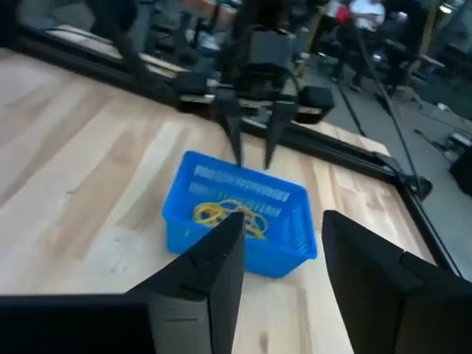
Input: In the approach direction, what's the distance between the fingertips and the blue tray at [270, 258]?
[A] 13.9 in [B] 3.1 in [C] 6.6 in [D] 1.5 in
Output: [C]
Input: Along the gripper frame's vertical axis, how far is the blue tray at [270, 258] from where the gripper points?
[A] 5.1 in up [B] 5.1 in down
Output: [B]
